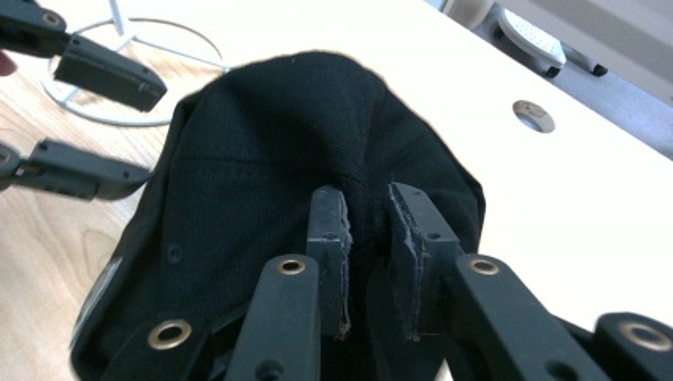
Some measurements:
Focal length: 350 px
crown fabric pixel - (262, 143)
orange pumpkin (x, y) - not in view
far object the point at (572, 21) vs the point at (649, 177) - the point at (572, 21)
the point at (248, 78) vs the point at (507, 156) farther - the point at (507, 156)
